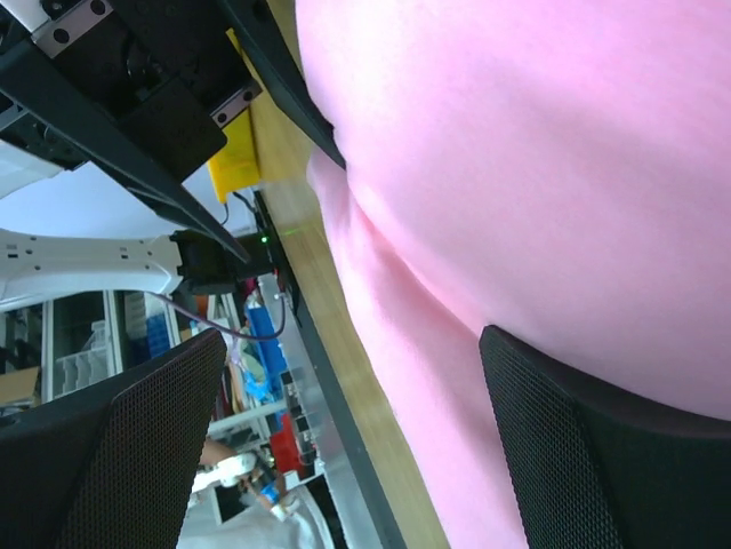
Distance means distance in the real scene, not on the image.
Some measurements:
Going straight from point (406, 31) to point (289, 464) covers 1.178 m.
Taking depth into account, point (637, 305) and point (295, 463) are 1.181 m apart.
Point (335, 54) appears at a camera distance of 0.157 m.
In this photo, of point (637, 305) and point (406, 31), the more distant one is point (406, 31).
